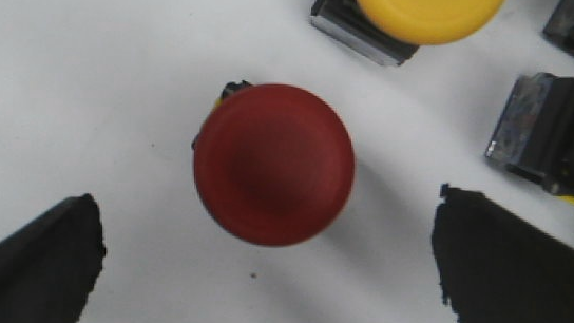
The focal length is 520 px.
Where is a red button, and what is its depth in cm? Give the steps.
Position in the image: (273, 158)
Endpoints: (274, 84), (274, 245)
Span in pixels = 245 - 84 = 161 px
Actual span ≈ 3.7 cm
Distance from the camera = focal length · actual span / span in pixels = 520 · 3.7 / 161 = 12.0 cm
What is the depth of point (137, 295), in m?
0.194
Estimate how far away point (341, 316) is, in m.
0.196
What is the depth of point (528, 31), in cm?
19.8
